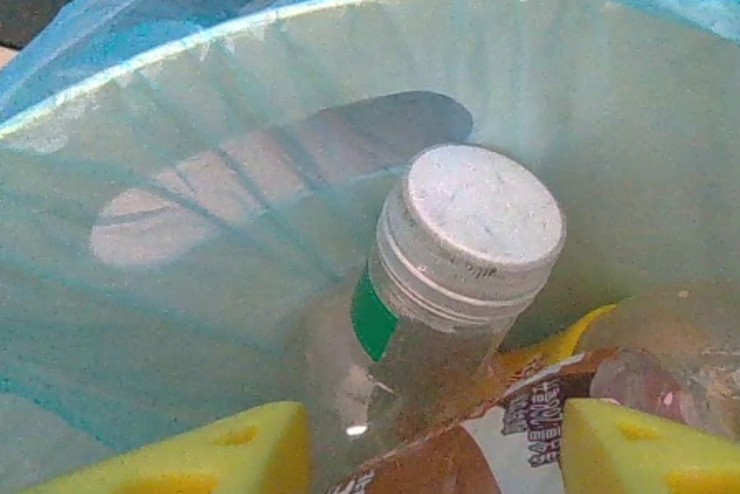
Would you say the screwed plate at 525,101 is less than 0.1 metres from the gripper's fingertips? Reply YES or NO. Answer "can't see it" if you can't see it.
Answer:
can't see it
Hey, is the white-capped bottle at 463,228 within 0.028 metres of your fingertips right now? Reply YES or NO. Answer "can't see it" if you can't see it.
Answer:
NO
